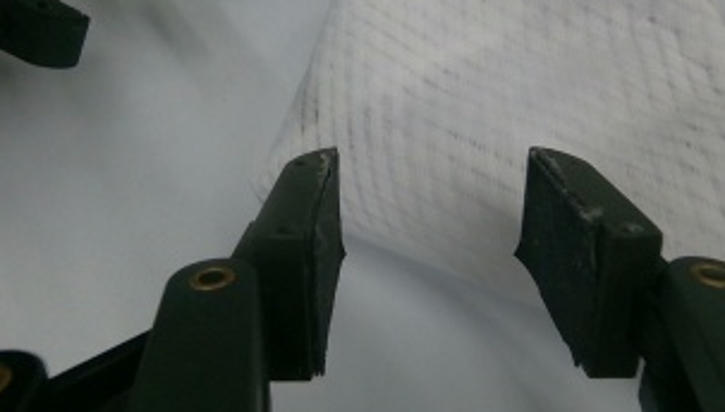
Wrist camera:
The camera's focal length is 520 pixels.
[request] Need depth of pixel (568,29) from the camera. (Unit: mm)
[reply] 181 millimeters
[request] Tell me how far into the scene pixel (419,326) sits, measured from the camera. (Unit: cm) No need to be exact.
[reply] 16 centimeters
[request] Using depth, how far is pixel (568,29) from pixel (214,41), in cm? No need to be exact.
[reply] 15 centimeters
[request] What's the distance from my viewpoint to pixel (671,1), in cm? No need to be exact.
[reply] 18 centimeters
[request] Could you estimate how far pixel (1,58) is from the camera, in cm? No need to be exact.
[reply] 27 centimeters
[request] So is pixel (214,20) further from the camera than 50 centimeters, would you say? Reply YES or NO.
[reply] NO
